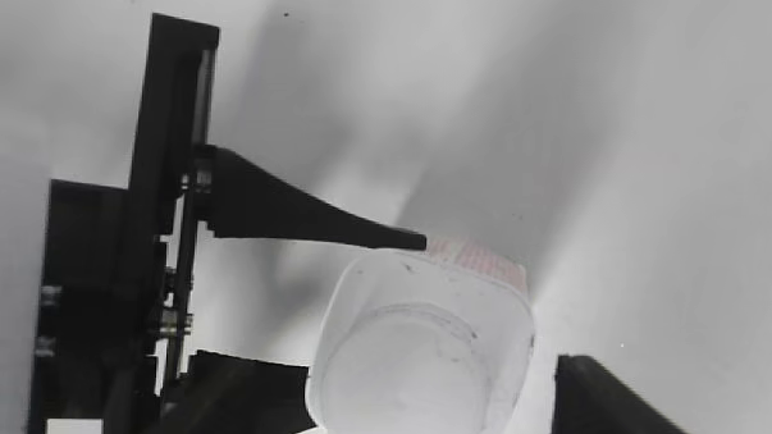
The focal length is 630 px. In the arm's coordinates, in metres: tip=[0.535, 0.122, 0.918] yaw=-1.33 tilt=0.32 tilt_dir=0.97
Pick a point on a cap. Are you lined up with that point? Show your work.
Cap: pixel (403, 392)
Where the gripper would land: (428, 360)
Error right in the image ≈ -0.006 m
Error up in the image ≈ -0.008 m
Image right, in the arm's axes = (cos(yaw), sin(yaw)) = (cos(-1.33), sin(-1.33)) = (0.238, -0.971)
Image up, in the arm's axes = (-sin(yaw), cos(yaw)) = (0.971, 0.238)
Move = error right · image right + error up · image up = -0.006 · (0.238, -0.971) + (-0.008) · (0.971, 0.238) = (-0.009, 0.004) m
Goal = tip + move = (0.535, 0.122) + (-0.009, 0.004) = (0.526, 0.126) m
Distance to move = √((-0.009)² + 0.004²) = 0.010 m
Lined up (within 0.02 m)? 0.010 < 0.02, so yes
